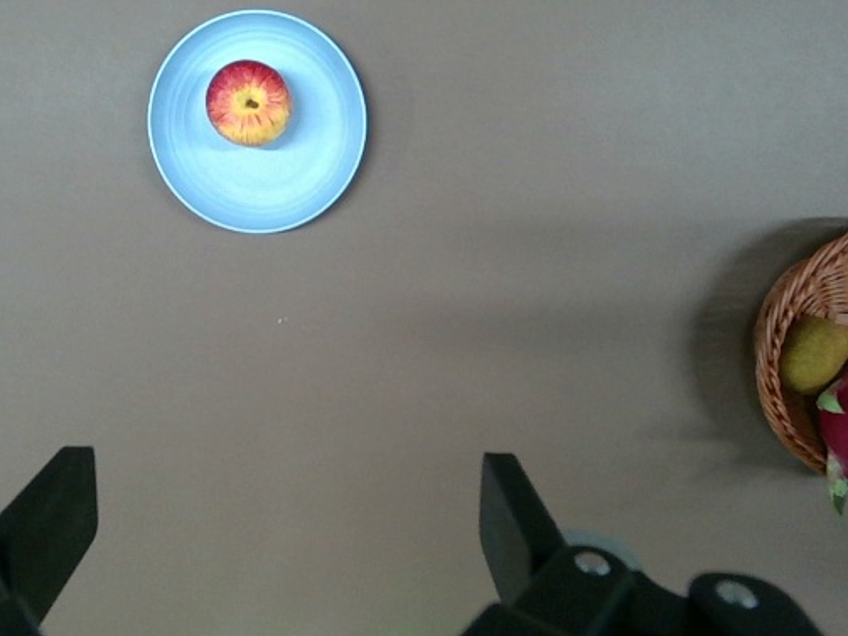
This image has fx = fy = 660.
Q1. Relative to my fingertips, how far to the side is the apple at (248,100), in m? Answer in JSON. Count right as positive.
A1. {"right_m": -0.059}

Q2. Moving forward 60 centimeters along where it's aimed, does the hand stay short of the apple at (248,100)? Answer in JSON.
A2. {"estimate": false}

